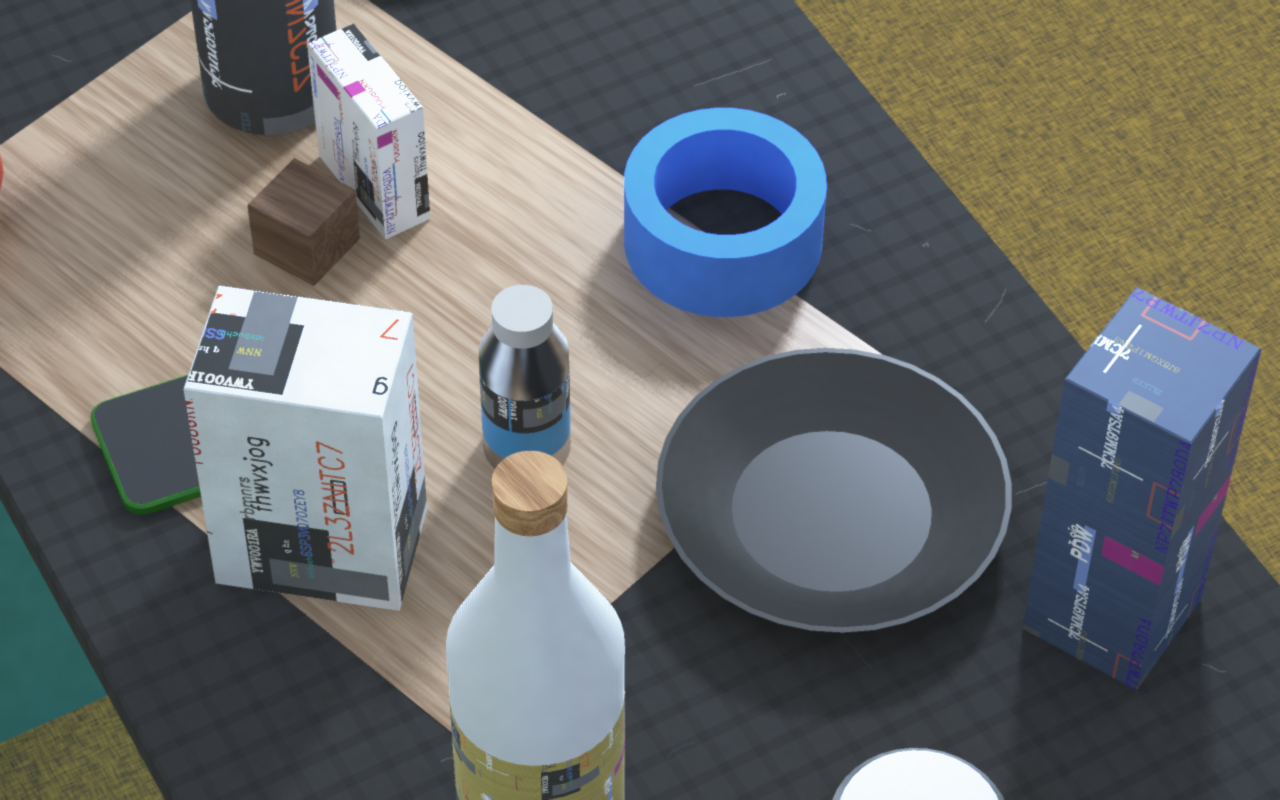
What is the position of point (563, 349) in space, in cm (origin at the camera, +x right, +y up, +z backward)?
(-3.8, 2.5, -163.2)

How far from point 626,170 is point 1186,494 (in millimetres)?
400

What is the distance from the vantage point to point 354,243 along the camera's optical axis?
1781mm

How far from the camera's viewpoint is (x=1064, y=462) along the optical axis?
4.972 feet

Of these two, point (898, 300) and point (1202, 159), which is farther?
point (1202, 159)

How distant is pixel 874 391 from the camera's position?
1701 millimetres

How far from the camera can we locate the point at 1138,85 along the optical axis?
3131 mm

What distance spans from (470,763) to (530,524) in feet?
0.538

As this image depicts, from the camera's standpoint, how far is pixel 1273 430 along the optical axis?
9.425 ft

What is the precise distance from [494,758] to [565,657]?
70 mm

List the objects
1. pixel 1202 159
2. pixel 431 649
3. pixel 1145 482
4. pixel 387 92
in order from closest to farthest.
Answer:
pixel 1145 482 → pixel 431 649 → pixel 387 92 → pixel 1202 159

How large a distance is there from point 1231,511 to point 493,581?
5.143ft

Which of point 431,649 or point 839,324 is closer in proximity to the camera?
point 431,649

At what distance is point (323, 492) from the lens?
5.133 ft

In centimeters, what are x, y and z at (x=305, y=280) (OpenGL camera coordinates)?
(-17.9, 6.4, -176.4)

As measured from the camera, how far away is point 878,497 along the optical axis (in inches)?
65.86

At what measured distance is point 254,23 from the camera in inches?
69.15
